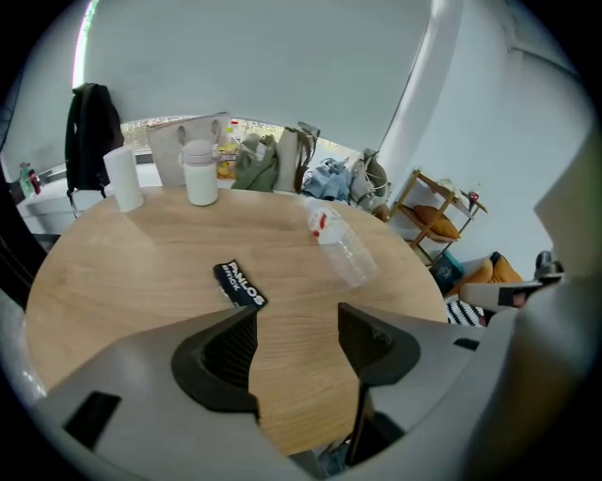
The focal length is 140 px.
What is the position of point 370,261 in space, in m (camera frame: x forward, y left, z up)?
(0.217, -0.117, -0.038)

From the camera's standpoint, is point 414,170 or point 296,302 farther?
point 414,170

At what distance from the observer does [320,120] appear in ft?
1.800

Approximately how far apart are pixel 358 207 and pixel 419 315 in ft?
1.695

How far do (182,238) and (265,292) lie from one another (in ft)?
0.580

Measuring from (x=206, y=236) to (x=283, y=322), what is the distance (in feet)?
0.634

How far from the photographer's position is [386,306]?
21.7cm

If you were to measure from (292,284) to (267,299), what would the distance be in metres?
0.044

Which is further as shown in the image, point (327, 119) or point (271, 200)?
point (327, 119)

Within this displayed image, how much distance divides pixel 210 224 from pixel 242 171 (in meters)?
0.289

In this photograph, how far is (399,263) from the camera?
0.321 meters

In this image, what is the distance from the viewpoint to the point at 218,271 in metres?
0.185

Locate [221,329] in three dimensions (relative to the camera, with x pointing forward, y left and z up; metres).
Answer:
(0.053, 0.035, -0.041)

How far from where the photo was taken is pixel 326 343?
156 mm

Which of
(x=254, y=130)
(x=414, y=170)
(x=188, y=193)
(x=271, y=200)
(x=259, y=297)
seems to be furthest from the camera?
(x=414, y=170)

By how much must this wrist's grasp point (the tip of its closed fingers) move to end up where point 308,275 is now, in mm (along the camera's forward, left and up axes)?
(118, -7, -8)

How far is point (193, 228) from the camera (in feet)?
0.754

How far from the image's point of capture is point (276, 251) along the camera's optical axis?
247 mm

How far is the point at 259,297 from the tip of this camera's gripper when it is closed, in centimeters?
9.4

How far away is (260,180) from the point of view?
1.517 ft

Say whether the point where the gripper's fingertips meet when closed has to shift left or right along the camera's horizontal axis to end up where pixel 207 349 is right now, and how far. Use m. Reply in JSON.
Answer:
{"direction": "left", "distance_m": 0.042}

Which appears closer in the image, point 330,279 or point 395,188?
point 330,279

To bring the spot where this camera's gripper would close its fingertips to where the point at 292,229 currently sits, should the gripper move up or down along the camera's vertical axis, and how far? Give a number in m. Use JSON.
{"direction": "up", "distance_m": 0.073}

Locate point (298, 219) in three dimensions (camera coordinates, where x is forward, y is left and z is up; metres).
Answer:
(0.338, 0.001, 0.047)

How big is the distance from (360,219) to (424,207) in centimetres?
71.8

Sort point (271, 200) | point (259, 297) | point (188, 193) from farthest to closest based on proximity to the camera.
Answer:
point (271, 200) > point (188, 193) > point (259, 297)

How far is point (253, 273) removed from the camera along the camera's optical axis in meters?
0.204
